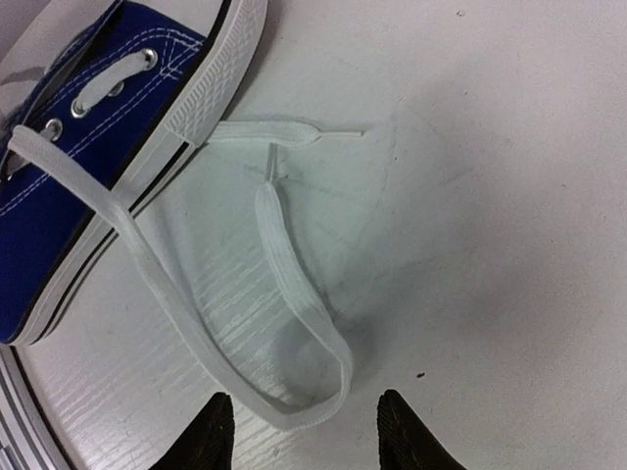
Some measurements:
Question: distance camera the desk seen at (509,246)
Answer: 0.112 metres

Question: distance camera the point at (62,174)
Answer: 0.099 metres

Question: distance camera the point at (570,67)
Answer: 0.113 metres

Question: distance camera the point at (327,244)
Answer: 0.127 metres

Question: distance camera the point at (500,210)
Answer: 0.115 metres

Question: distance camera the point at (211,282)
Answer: 0.136 metres

